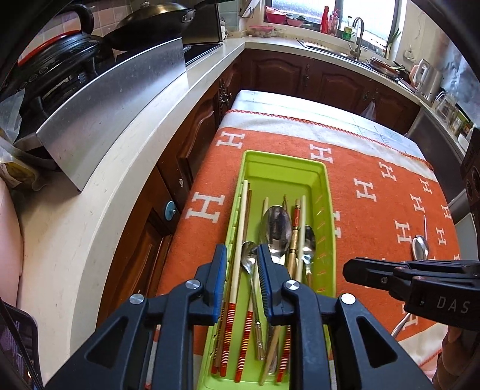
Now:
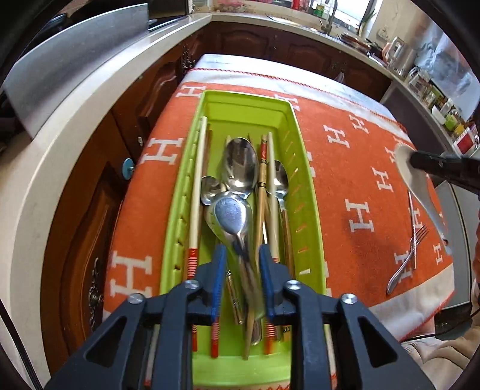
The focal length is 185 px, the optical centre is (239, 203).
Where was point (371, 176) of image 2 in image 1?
[393, 230]
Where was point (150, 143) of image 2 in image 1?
[194, 197]
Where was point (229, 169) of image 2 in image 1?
[266, 235]
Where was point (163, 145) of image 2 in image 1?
[206, 202]
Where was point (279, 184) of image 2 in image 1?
[307, 249]
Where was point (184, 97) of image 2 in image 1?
[224, 146]
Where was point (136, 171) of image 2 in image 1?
[181, 224]
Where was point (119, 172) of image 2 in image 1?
[162, 215]
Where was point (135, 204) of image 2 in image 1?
[182, 257]
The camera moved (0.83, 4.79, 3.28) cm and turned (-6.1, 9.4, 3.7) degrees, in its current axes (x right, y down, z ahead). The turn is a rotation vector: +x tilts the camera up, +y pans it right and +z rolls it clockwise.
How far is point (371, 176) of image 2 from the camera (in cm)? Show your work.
In image 1: (393, 230)
Lens distortion: too large to triangulate
Estimated depth ≈ 24.6 cm
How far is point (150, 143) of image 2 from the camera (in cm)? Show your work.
In image 1: (194, 197)
Lens distortion: too large to triangulate
Estimated depth ≈ 21.2 cm
